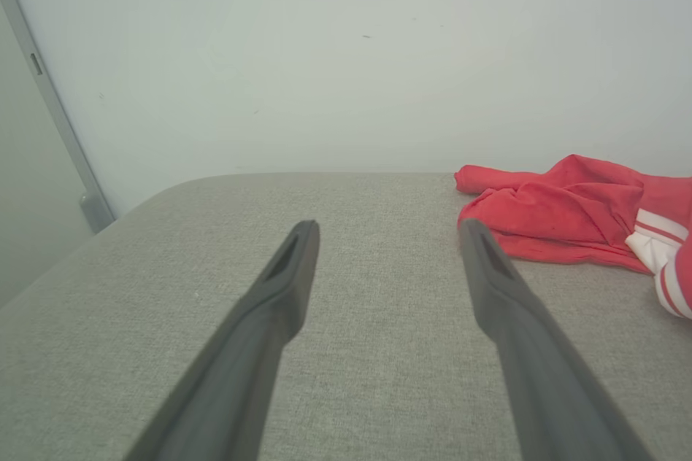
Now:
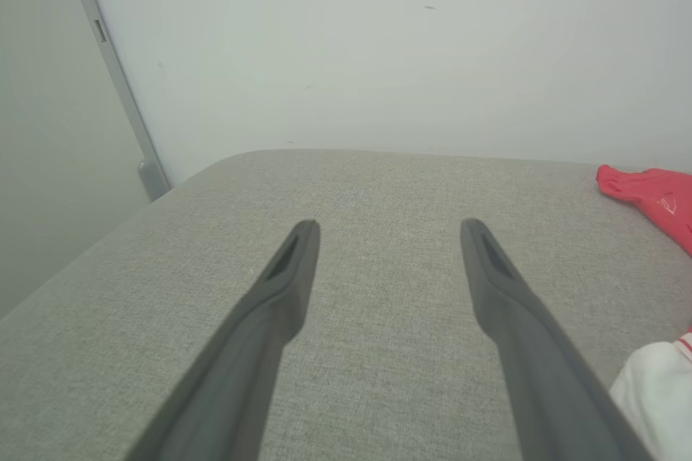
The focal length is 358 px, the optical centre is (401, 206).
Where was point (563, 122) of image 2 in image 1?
[496, 136]
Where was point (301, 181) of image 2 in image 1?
[246, 205]
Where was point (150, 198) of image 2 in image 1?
[93, 230]
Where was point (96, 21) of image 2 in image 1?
[31, 53]
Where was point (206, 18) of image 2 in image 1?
[146, 48]
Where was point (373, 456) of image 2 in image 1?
[312, 450]
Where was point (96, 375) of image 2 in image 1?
[43, 405]
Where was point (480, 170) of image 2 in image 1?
[418, 184]
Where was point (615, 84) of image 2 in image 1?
[539, 100]
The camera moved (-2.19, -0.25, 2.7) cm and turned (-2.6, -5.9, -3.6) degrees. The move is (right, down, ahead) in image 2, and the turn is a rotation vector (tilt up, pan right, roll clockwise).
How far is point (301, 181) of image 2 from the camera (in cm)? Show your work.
Match in image 1: (246, 205)
Lens distortion: small
Corrected for the turn = (246, 205) rotated by (2.6, 5.9, 3.6) degrees = (289, 181)
Disparity in x = 289 - 301 = -12 px
Pixels from centre = 289 - 401 = -112 px
Depth = (focal length * move right - pixels from centre * move ahead) / disparity = (358 * (-2.19) - (-112) * 2.7) / (-12) = (-784.02 - (-302.4)) / (-12) = -481.62 / (-12) = 40.1 cm
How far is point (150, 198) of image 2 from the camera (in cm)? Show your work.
Match in image 1: (93, 230)
Lens distortion: too large to triangulate
Depth ~ 80.5 cm
